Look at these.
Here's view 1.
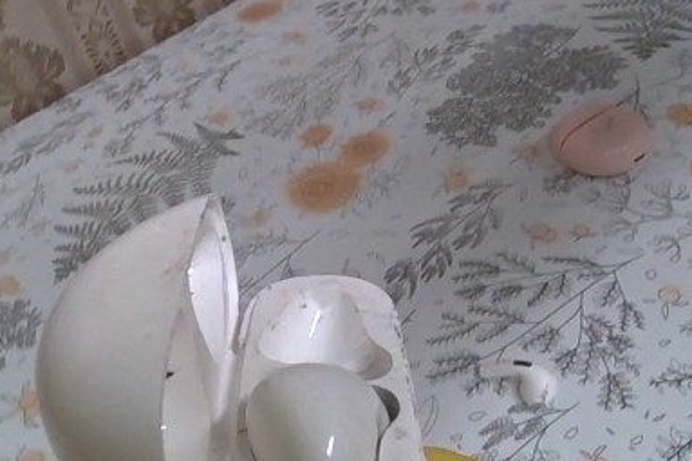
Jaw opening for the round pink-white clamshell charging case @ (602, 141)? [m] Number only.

0.051

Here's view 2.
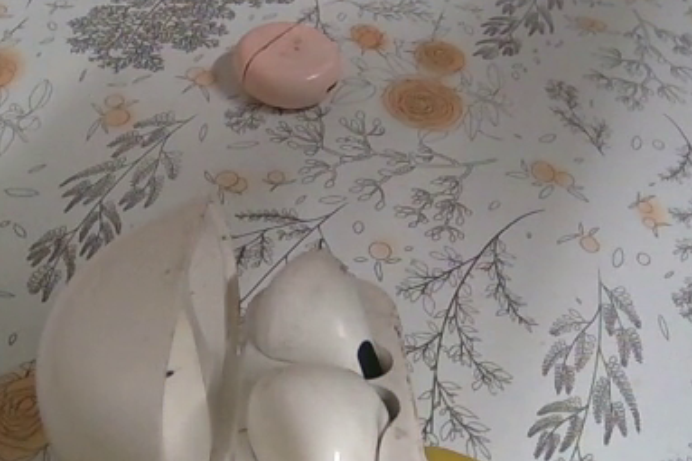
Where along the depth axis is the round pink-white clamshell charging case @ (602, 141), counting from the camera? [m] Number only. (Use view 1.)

0.373

